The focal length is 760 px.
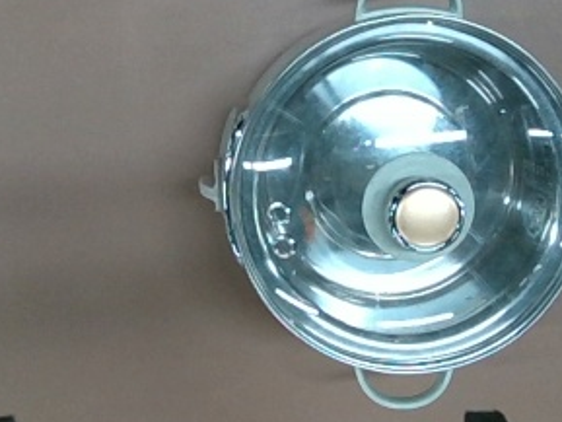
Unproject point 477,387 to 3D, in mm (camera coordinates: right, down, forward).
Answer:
(170, 152, 659)

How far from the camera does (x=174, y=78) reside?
0.607m

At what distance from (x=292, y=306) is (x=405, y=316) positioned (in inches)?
3.57

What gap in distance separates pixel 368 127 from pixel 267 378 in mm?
234

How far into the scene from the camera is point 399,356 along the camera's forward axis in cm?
53.5

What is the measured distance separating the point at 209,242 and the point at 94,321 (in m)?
0.120

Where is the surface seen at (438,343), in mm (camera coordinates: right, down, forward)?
(111, 92, 534)

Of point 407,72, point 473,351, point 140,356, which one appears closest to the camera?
point 473,351

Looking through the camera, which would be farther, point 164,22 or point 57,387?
point 57,387

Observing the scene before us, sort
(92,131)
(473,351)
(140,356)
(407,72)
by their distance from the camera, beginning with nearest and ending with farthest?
(473,351), (407,72), (92,131), (140,356)

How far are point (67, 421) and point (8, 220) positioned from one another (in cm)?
18.2

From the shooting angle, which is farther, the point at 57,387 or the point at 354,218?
the point at 57,387

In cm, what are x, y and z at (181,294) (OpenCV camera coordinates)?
(-8.3, 7.0, 64.4)

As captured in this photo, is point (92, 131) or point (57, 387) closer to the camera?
point (92, 131)

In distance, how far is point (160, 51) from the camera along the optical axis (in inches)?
23.71

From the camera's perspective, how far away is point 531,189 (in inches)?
21.14

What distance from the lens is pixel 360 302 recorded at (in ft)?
1.827

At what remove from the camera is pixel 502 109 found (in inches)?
20.93

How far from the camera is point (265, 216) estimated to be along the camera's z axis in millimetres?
523

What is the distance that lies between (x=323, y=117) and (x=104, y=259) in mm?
221

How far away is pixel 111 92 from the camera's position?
0.609 metres

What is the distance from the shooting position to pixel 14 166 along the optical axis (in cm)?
62.2

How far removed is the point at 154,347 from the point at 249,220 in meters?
0.199
